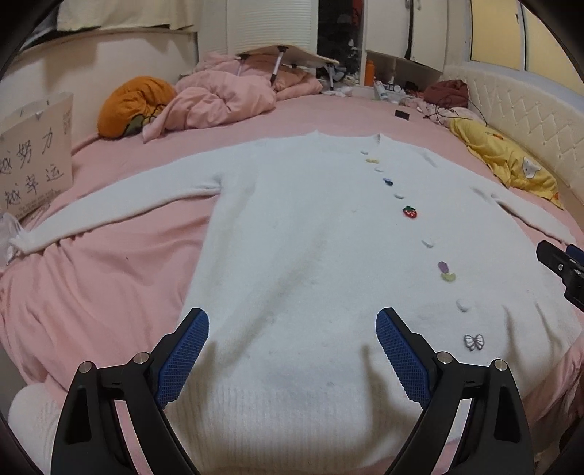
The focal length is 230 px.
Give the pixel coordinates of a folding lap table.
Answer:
(292,55)

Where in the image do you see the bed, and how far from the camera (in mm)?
(120, 278), 172 mm

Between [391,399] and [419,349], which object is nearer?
[419,349]

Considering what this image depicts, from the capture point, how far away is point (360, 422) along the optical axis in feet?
0.35

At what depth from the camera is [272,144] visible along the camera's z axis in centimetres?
40.5

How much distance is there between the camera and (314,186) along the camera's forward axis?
0.962 feet

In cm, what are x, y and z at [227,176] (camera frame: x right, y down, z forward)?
(-8.4, -9.6, 28.0)

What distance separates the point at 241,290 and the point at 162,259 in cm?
9.2

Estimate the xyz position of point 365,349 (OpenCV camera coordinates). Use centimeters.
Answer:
(5.2, 7.1, 14.2)

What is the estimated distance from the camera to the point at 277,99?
0.92 meters

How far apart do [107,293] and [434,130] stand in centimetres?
112.6

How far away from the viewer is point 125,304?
155 mm

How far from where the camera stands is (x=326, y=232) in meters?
0.23

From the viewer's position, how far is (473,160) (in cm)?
51.5

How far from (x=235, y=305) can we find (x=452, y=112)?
4.422 ft

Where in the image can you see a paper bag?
(37, 157)

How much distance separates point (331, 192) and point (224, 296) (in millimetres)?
190

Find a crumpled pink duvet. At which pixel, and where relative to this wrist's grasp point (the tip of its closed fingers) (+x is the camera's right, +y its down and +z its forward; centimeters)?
(219, 99), offset (-23.0, -51.3, 44.7)

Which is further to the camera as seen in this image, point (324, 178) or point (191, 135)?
point (191, 135)

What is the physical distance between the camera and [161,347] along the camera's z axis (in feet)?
0.24

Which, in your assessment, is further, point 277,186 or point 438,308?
point 277,186

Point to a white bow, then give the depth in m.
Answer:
(473, 342), 0.127 m
